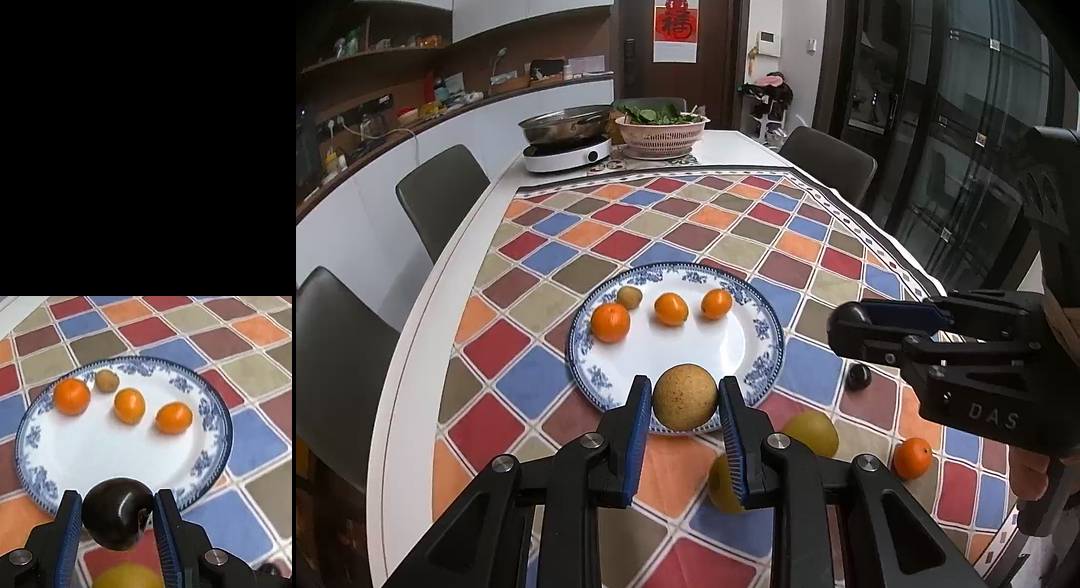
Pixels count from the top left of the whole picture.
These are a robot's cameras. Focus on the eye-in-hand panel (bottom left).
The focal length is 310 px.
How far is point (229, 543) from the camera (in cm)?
22.2
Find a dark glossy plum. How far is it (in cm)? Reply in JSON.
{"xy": [117, 513], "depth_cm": 11.1}
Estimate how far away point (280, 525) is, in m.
0.22
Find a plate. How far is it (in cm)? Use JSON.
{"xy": [107, 451], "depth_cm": 29.8}
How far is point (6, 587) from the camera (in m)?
0.06
